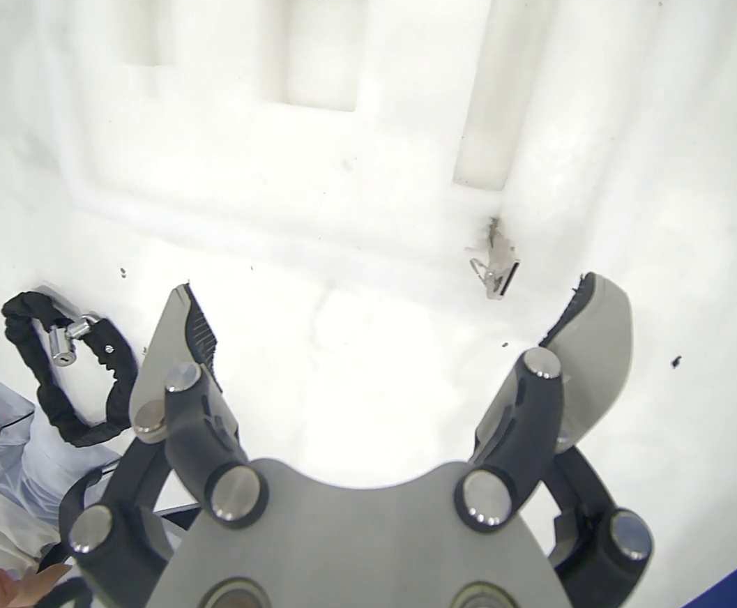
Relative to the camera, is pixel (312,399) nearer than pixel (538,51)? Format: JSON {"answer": false}
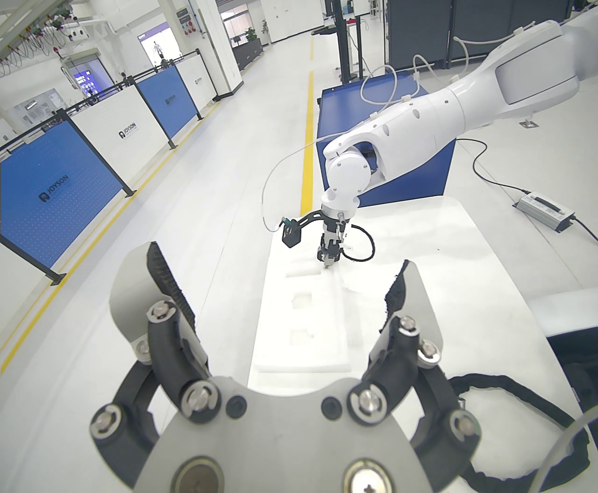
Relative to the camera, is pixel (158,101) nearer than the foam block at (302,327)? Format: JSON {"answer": false}
